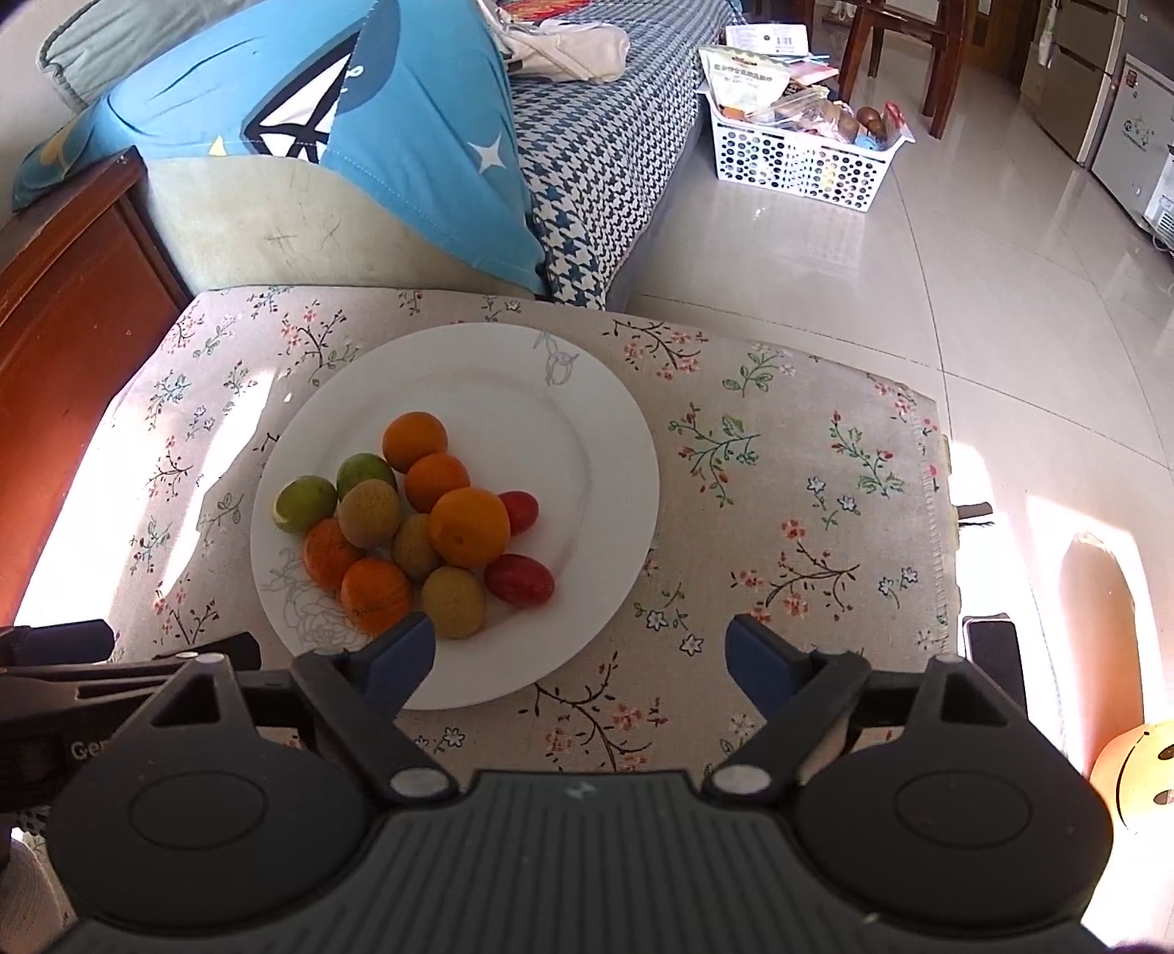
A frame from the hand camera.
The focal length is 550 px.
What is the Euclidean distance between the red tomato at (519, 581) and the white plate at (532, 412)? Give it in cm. 9.5
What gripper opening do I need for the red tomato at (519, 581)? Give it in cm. 2.9
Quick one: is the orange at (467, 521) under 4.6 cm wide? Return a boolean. True
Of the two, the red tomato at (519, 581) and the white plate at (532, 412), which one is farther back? white plate
